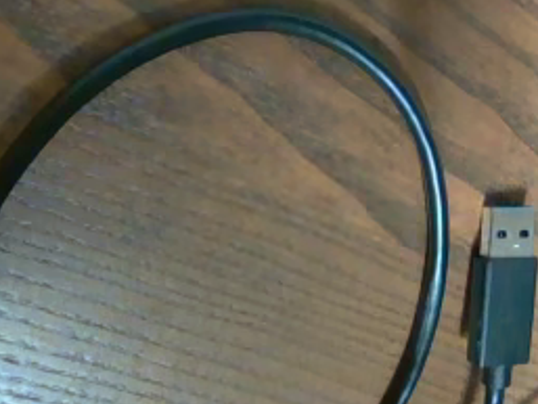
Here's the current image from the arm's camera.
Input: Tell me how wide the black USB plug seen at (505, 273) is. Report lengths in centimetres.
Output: 1.6 cm
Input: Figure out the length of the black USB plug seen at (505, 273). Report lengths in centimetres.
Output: 4.0 cm
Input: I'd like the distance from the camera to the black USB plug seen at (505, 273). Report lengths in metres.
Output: 0.164 m
